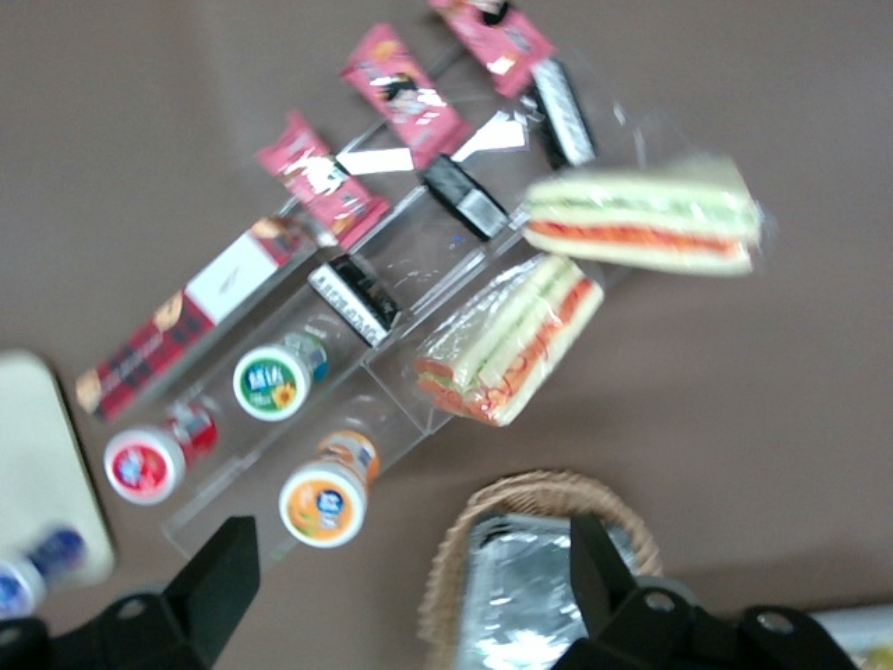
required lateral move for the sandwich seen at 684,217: right
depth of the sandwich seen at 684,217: 12.2 inches
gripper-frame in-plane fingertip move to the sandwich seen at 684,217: 5.6 inches to the right, 4.0 inches up
